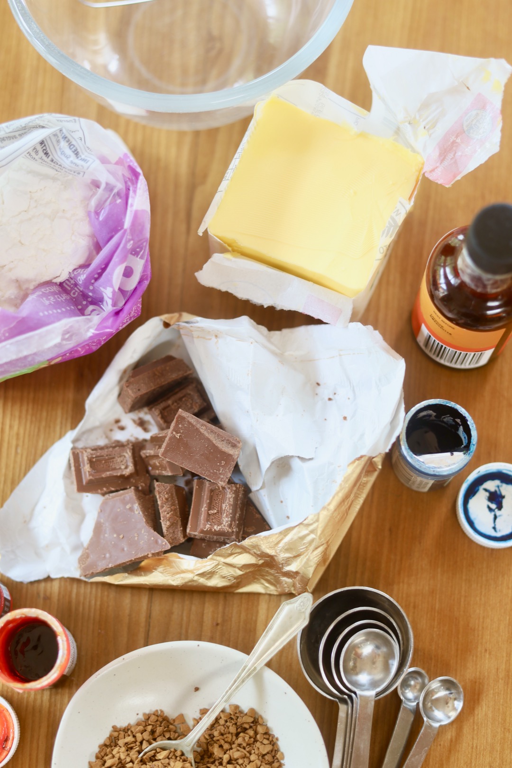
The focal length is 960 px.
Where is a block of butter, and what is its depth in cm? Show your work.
Location: (314, 196)
Endpoints: (220, 203), (414, 189)
Span in the image = √((414 - 220)² + (203 - 189)²) = 195 px
Physical span ≈ 8.9 cm
Depth = focal length × physical span / span in the image = 960 × 8.9 / 195 = 43.8 cm
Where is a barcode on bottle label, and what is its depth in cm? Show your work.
Location: (451, 352)
Endpoints: (417, 341), (484, 363)
Span in the image = √((484 - 417)² + (363 - 341)²) = 71 px
Physical span ≈ 3.4 cm
Depth = focal length × physical span / span in the image = 960 × 3.4 / 71 = 46.0 cm
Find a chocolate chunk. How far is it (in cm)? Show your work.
Location: (122, 533)
Endpoints: (85, 576), (152, 496)
Span in the image = √((152 - 85)² + (576 - 496)²) = 104 px
Physical span ≈ 4.9 cm
Depth = focal length × physical span / span in the image = 960 × 4.9 / 104 = 45.2 cm
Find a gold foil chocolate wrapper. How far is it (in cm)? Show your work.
Location: (266, 551)
Endpoints: (96, 580), (381, 463)
Span in the image = √((381 - 96)² + (580 - 463)²) = 308 px
Physical span ≈ 14.2 cm
Depth = focal length × physical span / span in the image = 960 × 14.2 / 308 = 44.3 cm
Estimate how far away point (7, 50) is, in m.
0.498
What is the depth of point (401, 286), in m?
0.486
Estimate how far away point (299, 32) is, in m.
0.475
